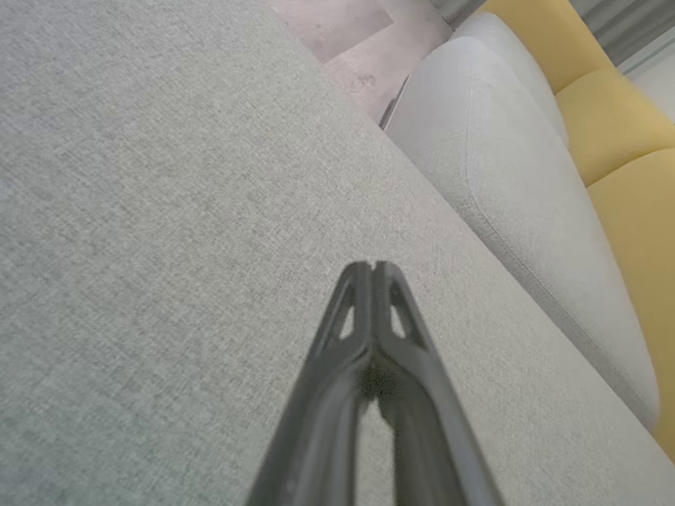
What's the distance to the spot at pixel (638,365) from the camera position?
Depth: 0.721 meters.
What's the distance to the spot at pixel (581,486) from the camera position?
Depth: 0.281 meters.
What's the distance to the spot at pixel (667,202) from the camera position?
Depth: 1.214 meters.
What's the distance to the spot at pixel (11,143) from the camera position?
Depth: 0.150 meters.
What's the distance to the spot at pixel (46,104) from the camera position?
Depth: 0.166 meters.
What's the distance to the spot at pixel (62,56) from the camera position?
Depth: 0.182 meters.
